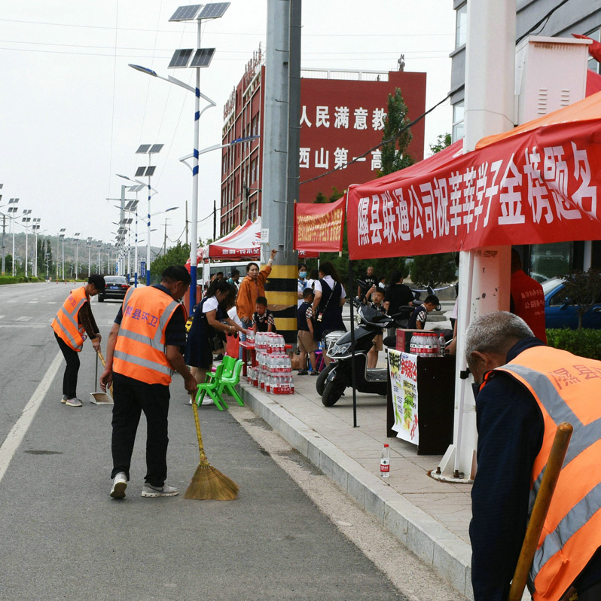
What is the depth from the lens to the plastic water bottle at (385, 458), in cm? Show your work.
Edges: (385, 443), (384, 477)
True span across the line of sight ~ 27.7 cm
Apparent span = sqrt((385 - 384)**2 + (477 - 443)**2) = 34 px
Focal length ~ 840 px
Distance from the camera = focal length * true span / apparent span = 840 * 27.7 / 34 = 684.4 cm
